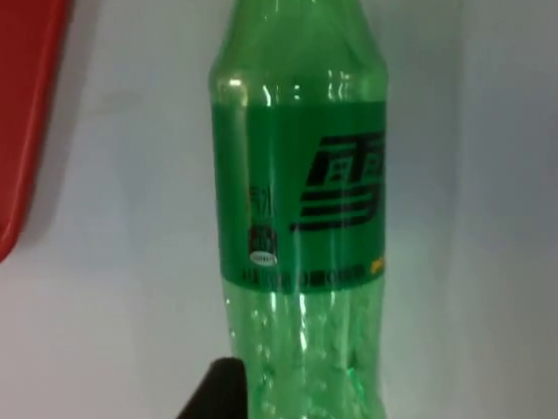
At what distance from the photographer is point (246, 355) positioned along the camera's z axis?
0.223m

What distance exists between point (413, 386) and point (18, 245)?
18.6cm

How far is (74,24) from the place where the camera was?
0.838ft

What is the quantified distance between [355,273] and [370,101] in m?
0.057

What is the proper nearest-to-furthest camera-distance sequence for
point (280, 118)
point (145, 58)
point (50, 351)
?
1. point (280, 118)
2. point (145, 58)
3. point (50, 351)

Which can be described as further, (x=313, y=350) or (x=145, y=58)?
(x=145, y=58)

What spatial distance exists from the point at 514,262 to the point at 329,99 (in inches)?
4.38

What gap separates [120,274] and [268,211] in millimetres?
104

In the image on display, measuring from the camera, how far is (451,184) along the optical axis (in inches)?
9.73

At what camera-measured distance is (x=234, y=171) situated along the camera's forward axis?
0.205m

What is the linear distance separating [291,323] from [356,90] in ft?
0.260

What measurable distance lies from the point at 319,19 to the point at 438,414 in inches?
6.81

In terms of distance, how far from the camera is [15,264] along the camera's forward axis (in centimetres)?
27.9

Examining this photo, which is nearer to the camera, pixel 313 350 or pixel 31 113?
pixel 313 350

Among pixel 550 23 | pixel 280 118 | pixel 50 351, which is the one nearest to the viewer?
pixel 280 118

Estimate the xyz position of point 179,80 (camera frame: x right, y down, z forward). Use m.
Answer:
(-0.041, -0.053, 0.254)

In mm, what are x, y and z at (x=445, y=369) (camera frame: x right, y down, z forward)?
(71, 68, 261)

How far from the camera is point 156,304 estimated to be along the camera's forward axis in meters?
0.273

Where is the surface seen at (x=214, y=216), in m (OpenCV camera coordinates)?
(-0.028, 0.003, 0.262)

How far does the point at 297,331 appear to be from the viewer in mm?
205

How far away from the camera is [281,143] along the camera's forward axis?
7.64 inches

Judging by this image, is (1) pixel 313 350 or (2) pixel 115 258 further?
(2) pixel 115 258

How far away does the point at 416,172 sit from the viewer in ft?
0.814
